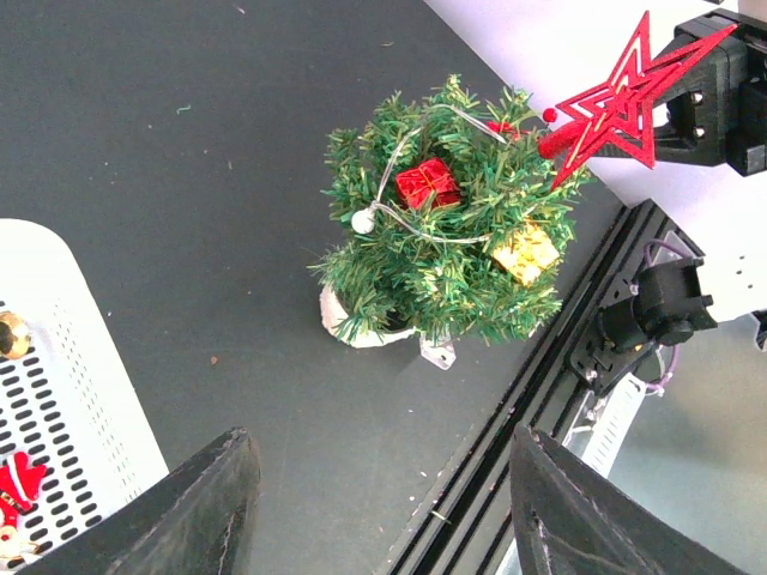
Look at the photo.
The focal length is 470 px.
From the fingertips, the distance to the gold gift box at pixel (529, 252) comes to twenty-three centimetres.
Measured against the claw, the shiny red star at pixel (618, 104) lies right.
In this image, the red gift box at pixel (420, 182) sits on the gripper's right.
The range from the camera to the red gift box at pixel (420, 182) is thirty centimetres.
Measured sideways from the fingers, the position of the gold bell at pixel (14, 330) is twenty-nine centimetres left.
